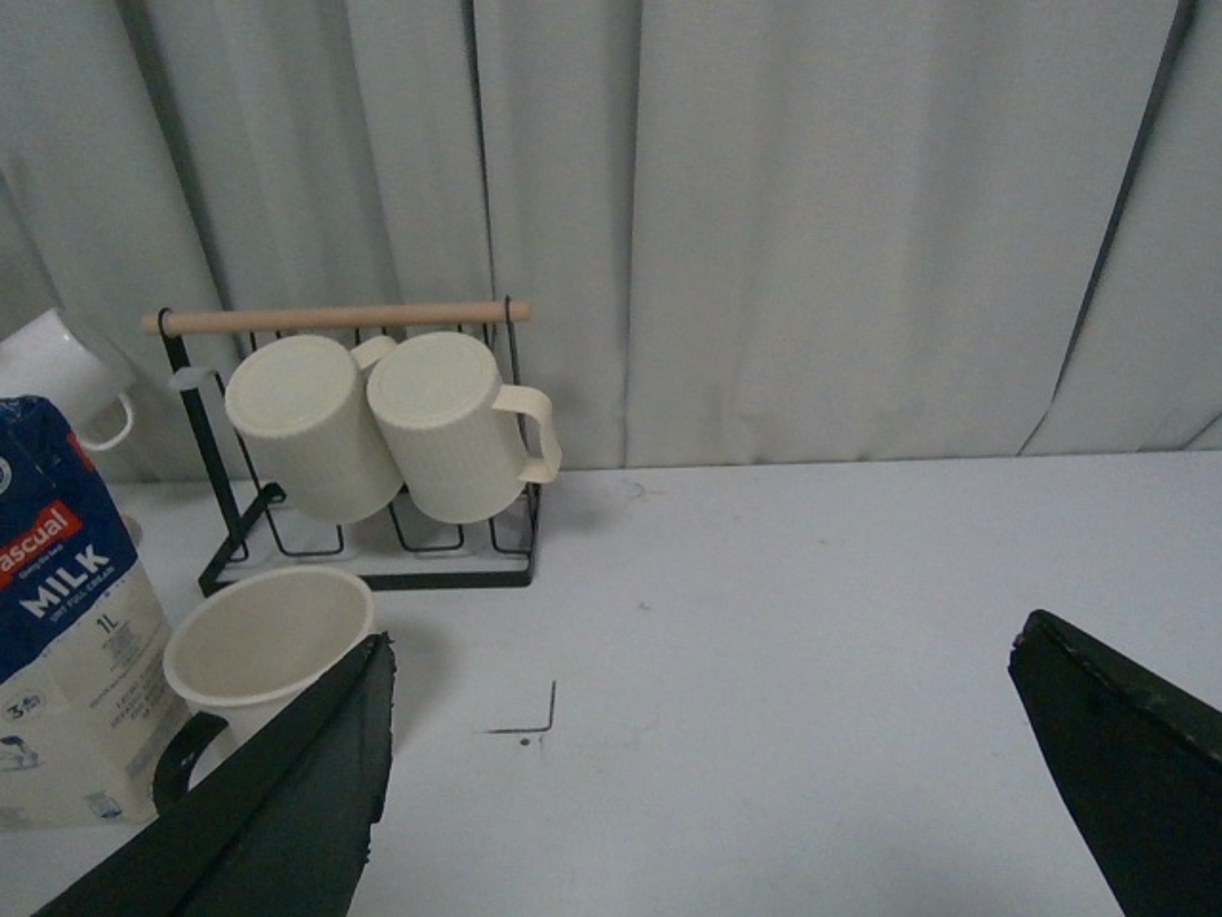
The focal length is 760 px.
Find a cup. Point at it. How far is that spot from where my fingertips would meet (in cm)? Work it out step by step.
Where the fingertips would meet: pixel (671, 638), depth ≈ 10.0 cm
Cup: pixel (443, 405), depth ≈ 41.4 cm
Forward = object depth - fingertip depth = 41.4 - 10.0 = 31.4 cm
Right of the fingertips ≈ -9.9 cm
Down from the fingertips ≈ -5.6 cm
Distance = sqrt(forward^2 + right^2 + down^2) = sqrt(31.4^2 + (-9.9)^2 + (-5.6)^2) = 33.4 cm
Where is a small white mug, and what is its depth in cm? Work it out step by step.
Position in the image: (44, 358)
Edges: (10, 339), (131, 430)
Apparent size = sqrt((131 - 10)^2 + (430 - 339)^2) = 151 px
True size ≈ 9.5 cm
Distance from the camera = focal length * true size / apparent size = 760 * 9.5 / 151 = 47.8 cm
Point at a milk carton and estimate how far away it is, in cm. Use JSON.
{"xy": [90, 711], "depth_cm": 32.1}
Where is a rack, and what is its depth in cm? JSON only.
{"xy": [485, 554], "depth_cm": 53.0}
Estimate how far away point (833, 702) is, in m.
0.42
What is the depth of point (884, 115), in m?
0.47
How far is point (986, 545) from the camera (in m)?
0.54
